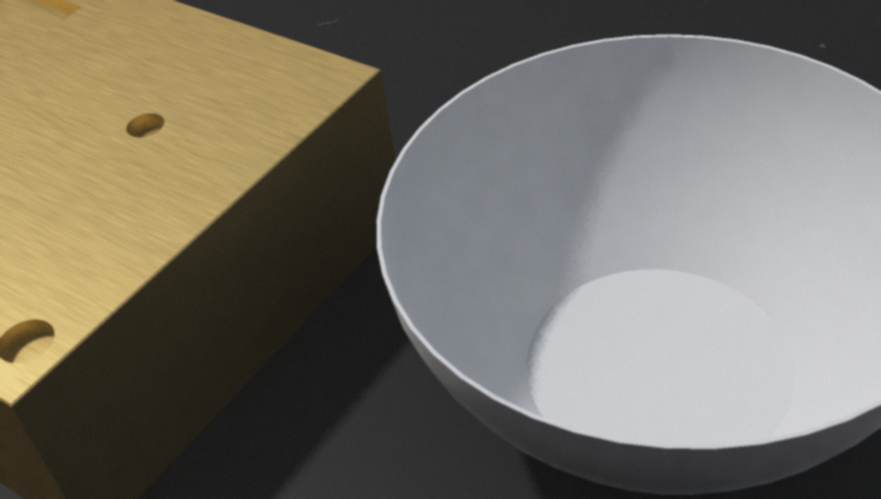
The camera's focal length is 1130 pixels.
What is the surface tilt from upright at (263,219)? 0°
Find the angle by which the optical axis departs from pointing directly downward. 45°
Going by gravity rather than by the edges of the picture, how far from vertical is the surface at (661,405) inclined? 90°
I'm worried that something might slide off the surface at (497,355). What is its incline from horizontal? 48°
